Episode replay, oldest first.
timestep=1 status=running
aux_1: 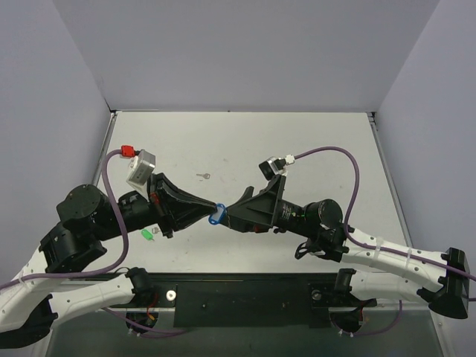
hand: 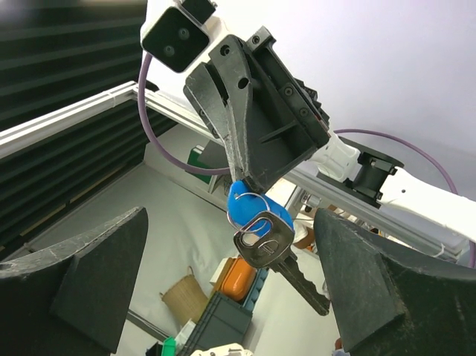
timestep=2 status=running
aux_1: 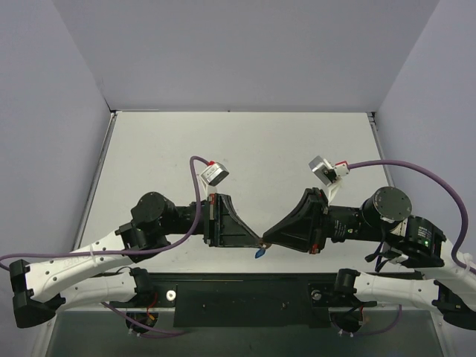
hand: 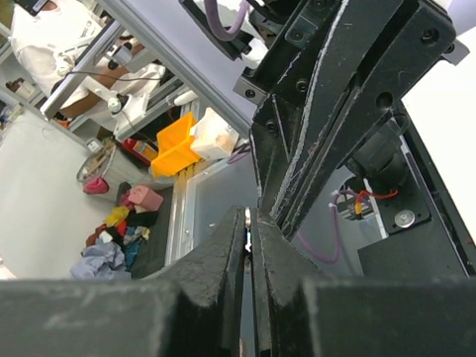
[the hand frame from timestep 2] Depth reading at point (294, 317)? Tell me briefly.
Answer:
The camera is 4.3 centimetres from point (294, 317).
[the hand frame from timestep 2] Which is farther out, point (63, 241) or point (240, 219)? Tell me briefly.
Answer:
point (63, 241)
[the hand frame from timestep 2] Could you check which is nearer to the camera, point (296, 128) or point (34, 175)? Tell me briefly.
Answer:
That's point (296, 128).
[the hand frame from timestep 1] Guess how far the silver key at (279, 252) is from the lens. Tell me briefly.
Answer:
It's roughly 13.7 centimetres from the lens.
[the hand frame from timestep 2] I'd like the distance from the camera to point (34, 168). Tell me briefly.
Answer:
About 256.0 centimetres.
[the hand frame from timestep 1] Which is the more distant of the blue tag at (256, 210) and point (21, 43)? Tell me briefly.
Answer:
I'd go with point (21, 43).
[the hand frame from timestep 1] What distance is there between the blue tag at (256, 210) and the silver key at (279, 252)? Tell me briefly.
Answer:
My estimate is 2.3 centimetres.
